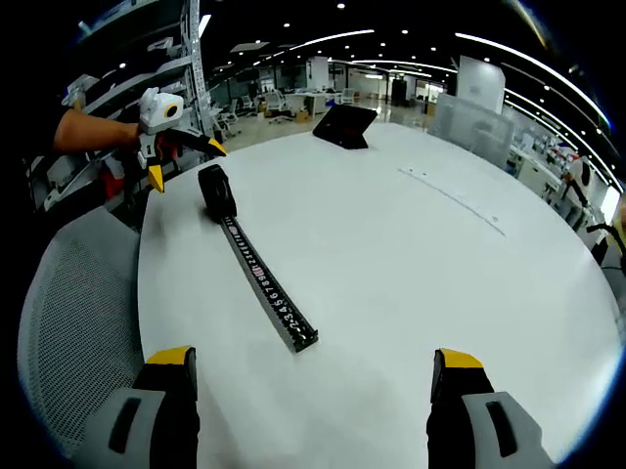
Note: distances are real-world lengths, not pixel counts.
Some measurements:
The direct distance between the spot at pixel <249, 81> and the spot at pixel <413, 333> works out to 6331 mm.
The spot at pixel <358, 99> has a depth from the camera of 4463 mm.
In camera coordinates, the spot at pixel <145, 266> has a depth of 263 mm.
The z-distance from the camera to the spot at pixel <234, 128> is 3711 mm.
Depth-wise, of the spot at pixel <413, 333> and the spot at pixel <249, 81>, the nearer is the spot at pixel <413, 333>.
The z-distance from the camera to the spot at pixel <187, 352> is 93 mm.
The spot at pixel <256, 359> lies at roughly 172 mm from the camera.
